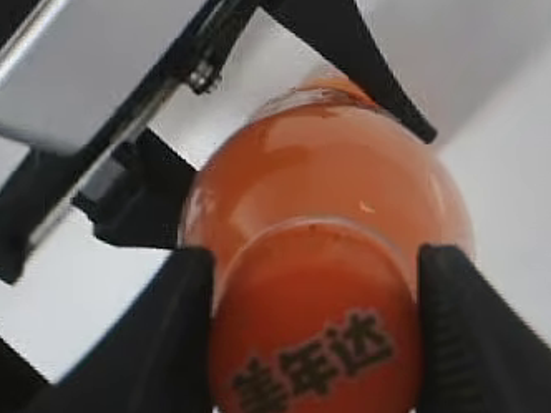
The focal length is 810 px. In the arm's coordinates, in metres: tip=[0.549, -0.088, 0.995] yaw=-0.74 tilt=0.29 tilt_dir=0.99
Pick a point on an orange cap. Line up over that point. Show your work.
Orange cap: at (314, 345)
Spot straight below the gripper: (317, 311)
Offset right in the picture: about 0.000 m
Offset up in the picture: about 0.000 m
Picture right, in the arm's axes = (cos(yaw), sin(yaw)) = (cos(-0.74), sin(-0.74)) = (0.738, -0.674)
Picture up, in the arm's axes = (-sin(yaw), cos(yaw)) = (0.674, 0.738)
Move = offset right * picture right + offset up * picture up = 0.000 * (0.738, -0.674) + 0.000 * (0.674, 0.738) = (0.000, 0.000) m
New position = tip + move = (0.549, -0.088) + (0.000, 0.000) = (0.549, -0.088) m
Distance to move = sqrt(0.000^2 + 0.000^2) = 0.000 m
Lined up to begin with (within 0.02 m)? 0.000 < 0.02, so yes
